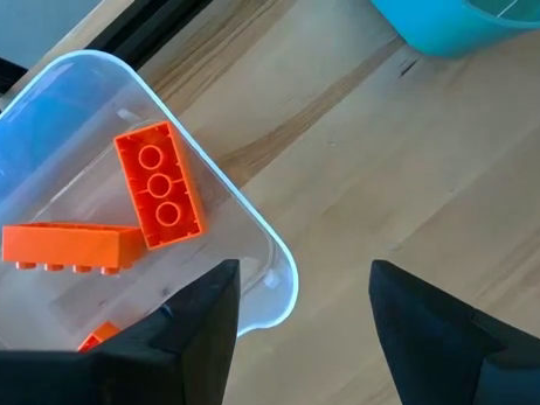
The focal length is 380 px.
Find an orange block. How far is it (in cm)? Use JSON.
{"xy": [49, 244], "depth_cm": 19.7}
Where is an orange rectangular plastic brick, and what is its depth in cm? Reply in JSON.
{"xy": [164, 194], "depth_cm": 20.5}
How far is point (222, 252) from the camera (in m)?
0.23
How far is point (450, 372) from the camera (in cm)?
6.7
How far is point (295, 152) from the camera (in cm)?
22.5
